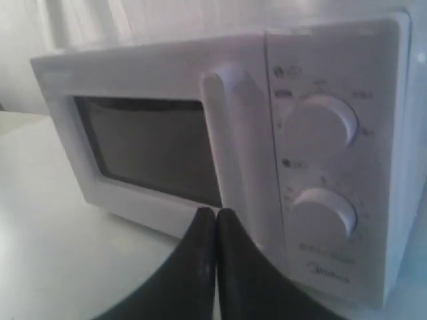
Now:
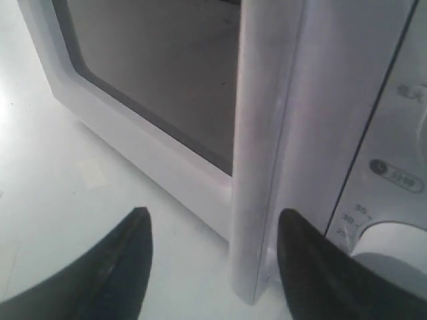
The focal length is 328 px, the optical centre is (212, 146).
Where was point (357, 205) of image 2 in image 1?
[288, 188]
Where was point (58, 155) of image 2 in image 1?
[97, 240]
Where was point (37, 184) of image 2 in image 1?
[87, 261]
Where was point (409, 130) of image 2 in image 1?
[289, 141]
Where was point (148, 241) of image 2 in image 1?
on the gripper
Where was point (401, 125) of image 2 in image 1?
[285, 140]
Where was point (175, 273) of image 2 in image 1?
hidden
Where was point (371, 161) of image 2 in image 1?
[283, 162]
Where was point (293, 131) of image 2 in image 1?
[245, 158]
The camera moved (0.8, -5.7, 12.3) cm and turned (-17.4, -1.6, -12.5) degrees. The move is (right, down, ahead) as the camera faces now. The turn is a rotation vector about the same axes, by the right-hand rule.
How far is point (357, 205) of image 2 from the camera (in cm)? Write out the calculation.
In image 1: (288, 188)
Lens distortion: small
With the camera's turn undone = (288, 188) rotated by (17.4, 1.6, 12.5) degrees = (298, 105)
Disparity in y = 105 - 205 = -100 px
Pixels from centre = 105 - 146 = -41 px
Depth = (focal length * move down - pixels from centre * move ahead) / disparity = (328 * (-5.7) - (-41) * 12.3) / (-100) = (-1869.6 - (-504.3)) / (-100) = -1365.3 / (-100) = 13.7 cm
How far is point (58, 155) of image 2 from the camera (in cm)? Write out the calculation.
In image 1: (97, 240)
Lens distortion: small
With the camera's turn undone = (97, 240) rotated by (17.4, 1.6, 12.5) degrees = (104, 113)
Disparity in x = 104 - 58 = 46 px
Pixels from centre = 104 - 212 = -108 px
Depth = (focal length * move right - pixels from centre * move ahead) / disparity = (328 * 0.8 - (-108) * 12.3) / 46 = (262.4 - (-1328.4)) / 46 = 1590.8 / 46 = 34.6 cm
